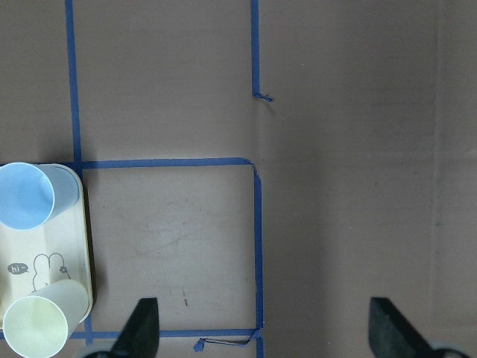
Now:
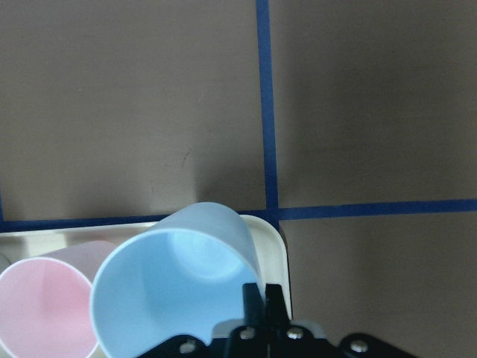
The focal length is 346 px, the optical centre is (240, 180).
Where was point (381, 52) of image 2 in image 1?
[141, 68]
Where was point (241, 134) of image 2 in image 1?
[58, 115]
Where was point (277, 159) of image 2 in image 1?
[80, 131]
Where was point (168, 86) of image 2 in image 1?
[13, 83]
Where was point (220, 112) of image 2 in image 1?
[45, 101]
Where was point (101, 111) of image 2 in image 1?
out of view
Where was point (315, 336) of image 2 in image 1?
on the gripper
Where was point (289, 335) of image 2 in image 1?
on the gripper
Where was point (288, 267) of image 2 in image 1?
[88, 198]
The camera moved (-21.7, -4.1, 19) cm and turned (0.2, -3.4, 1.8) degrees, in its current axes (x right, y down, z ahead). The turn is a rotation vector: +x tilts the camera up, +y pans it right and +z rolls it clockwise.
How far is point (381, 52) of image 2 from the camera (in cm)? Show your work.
In image 1: (141, 68)
Lens distortion: small
With the camera's turn undone = (141, 68) rotated by (-0.2, 3.4, -1.8) degrees = (160, 74)
Parallax in x = 160 - 381 = -221 px
Pixels from centre = 160 - 240 = -80 px
Depth = (focal length × move right - pixels from centre × move ahead) / parallax = (346 × (-21.7) - (-80) × 19) / (-221) = (-7508.2 - (-1520)) / (-221) = -5988.2 / (-221) = 27.1 cm
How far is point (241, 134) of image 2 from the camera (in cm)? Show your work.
In image 1: (58, 115)
Lens distortion: small
With the camera's turn undone = (58, 115) rotated by (-0.2, 3.4, -1.8) degrees = (82, 123)
Parallax in x = 82 - 241 = -159 px
Pixels from centre = 82 - 240 = -158 px
Depth = (focal length × move right - pixels from centre × move ahead) / parallax = (346 × (-21.7) - (-158) × 19) / (-159) = (-7508.2 - (-3002)) / (-159) = -4506.2 / (-159) = 28.3 cm
